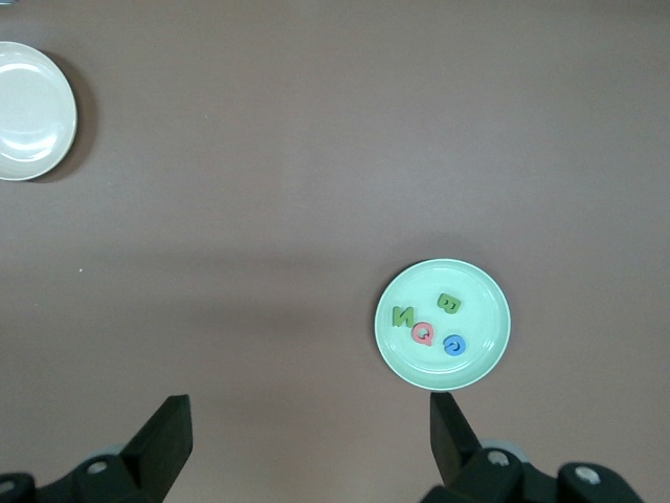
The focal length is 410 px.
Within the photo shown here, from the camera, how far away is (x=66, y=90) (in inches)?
23.06

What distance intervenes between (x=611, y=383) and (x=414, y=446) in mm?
318

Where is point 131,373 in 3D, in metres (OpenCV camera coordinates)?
(-0.331, 0.193, 0.646)

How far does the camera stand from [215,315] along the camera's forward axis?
631mm

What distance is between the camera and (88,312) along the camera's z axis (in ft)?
2.096

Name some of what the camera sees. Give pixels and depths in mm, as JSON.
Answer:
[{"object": "mint plate", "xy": [484, 314], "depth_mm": 609}]

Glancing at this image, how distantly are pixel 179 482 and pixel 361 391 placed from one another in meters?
0.340

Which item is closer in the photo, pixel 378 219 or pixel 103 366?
pixel 378 219

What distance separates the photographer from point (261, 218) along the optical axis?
0.613 meters

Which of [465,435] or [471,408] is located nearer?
[465,435]

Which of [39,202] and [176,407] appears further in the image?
[39,202]

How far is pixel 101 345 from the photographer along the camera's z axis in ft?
2.111

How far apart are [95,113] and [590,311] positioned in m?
0.805

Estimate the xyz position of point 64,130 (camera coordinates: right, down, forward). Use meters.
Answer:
(-0.406, -0.182, 0.596)

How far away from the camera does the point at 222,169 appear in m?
0.608

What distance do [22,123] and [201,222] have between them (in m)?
0.304

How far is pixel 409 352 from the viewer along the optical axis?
617mm

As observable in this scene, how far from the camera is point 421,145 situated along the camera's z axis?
59.3 centimetres
